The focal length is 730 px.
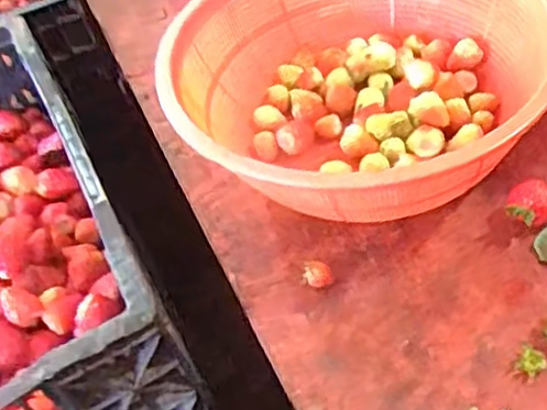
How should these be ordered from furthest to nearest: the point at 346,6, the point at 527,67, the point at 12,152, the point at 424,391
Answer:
the point at 12,152 > the point at 346,6 > the point at 527,67 > the point at 424,391

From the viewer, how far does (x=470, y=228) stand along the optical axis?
505mm

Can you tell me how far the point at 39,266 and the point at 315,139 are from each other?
232 millimetres

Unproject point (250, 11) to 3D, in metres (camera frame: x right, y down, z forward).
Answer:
(-0.019, -0.162, 0.613)

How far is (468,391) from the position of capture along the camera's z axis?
1.402ft

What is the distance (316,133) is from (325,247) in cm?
11.4

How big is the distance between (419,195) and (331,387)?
0.129 m

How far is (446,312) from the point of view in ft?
1.539

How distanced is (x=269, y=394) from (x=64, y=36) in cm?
47.3

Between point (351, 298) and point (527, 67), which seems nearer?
point (351, 298)

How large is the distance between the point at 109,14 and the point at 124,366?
0.497 m

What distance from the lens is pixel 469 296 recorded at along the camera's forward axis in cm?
47.2

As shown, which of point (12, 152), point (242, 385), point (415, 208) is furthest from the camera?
point (242, 385)

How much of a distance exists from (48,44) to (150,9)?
10.9cm

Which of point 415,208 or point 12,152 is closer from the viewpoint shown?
point 415,208

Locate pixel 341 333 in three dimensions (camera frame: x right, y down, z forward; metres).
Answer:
(0.044, 0.083, 0.472)

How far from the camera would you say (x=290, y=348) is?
0.473 metres

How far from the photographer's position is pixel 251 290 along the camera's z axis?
512mm

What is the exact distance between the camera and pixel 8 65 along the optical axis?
746 mm

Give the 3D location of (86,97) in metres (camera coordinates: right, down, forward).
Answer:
(-0.190, -0.113, 0.795)

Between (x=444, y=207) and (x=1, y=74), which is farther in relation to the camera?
(x=1, y=74)

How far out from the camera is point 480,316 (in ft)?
1.501

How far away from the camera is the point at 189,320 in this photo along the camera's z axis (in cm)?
91.9
